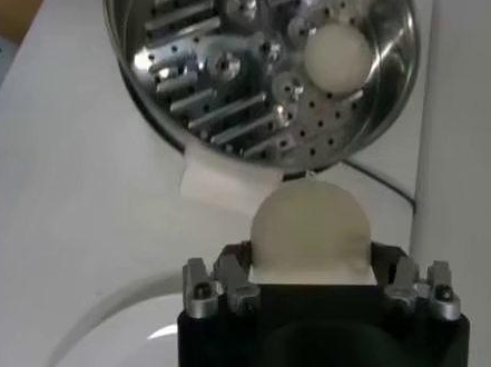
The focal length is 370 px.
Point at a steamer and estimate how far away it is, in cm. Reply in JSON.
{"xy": [200, 80], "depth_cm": 37.1}
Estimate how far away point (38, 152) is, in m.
0.448
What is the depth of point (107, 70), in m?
0.496
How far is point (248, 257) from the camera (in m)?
0.215
